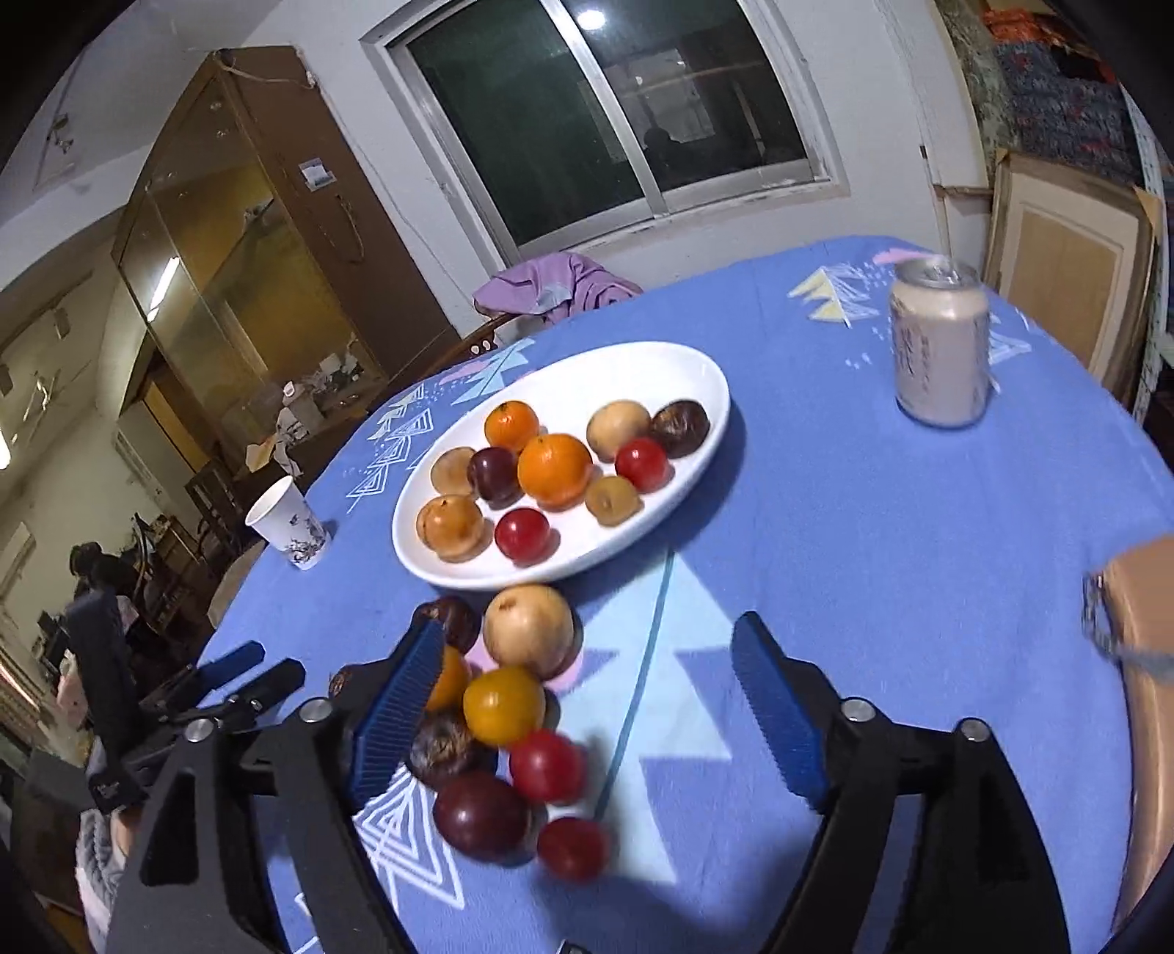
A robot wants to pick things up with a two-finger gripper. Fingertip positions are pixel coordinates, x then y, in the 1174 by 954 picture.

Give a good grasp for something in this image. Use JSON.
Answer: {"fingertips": [[463, 870], [578, 716]]}

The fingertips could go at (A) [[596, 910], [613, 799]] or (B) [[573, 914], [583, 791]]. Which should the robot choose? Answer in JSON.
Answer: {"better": "A", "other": "blocked"}

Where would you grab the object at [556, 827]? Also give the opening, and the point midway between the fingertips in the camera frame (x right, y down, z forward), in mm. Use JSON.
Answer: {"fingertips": [[539, 923], [627, 773]], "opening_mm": 75, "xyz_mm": [-2, 133, 134]}

